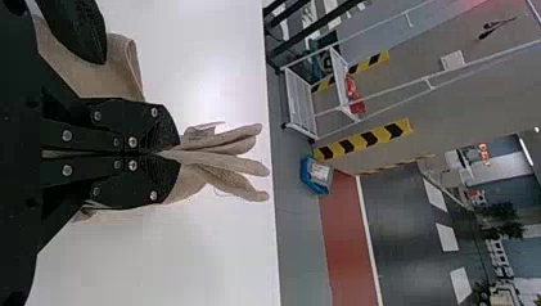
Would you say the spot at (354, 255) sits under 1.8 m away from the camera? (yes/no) no
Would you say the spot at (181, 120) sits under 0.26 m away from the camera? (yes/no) no
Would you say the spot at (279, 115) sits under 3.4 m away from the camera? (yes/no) yes
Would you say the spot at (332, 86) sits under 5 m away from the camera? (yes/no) yes
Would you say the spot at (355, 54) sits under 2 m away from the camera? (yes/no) no
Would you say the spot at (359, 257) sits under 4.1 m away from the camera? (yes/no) yes
